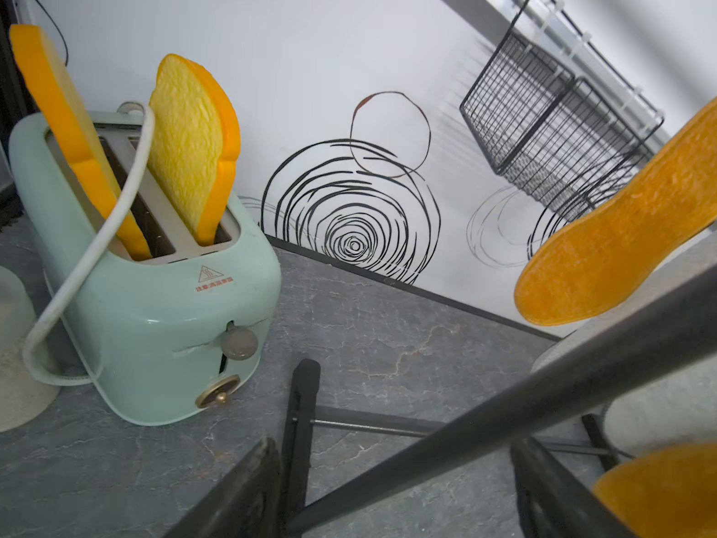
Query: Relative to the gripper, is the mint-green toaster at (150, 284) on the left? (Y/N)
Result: Y.
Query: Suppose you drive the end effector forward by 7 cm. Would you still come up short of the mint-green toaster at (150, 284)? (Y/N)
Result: Y.
